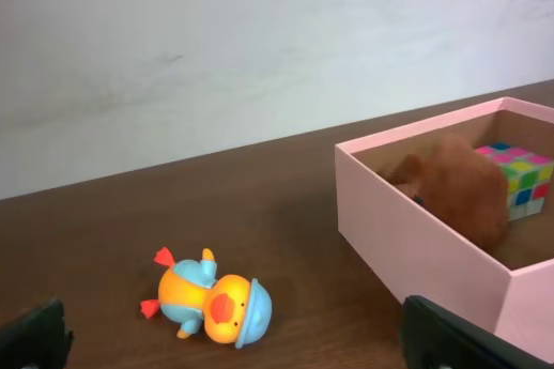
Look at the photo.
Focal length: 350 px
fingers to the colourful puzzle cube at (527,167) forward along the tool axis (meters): 0.216
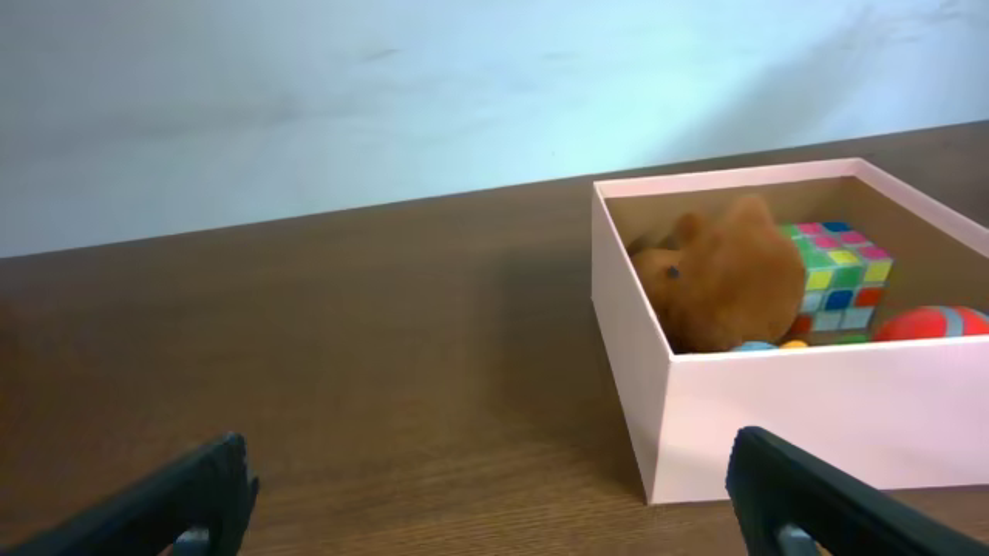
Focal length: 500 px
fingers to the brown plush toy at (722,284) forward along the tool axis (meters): 0.194
